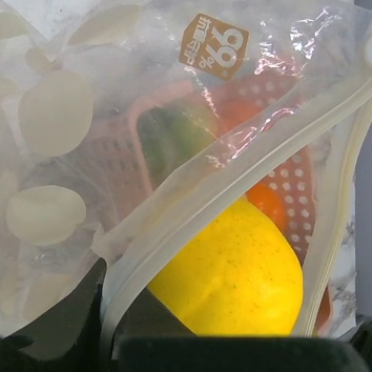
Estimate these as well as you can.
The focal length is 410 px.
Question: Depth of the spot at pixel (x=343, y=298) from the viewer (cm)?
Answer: 67.6

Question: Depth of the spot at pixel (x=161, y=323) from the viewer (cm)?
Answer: 8.3

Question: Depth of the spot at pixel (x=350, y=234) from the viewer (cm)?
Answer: 69.2

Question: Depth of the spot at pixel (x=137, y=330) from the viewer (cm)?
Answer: 7.8

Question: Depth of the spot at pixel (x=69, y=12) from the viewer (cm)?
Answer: 32.2

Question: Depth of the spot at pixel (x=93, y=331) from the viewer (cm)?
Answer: 8.0

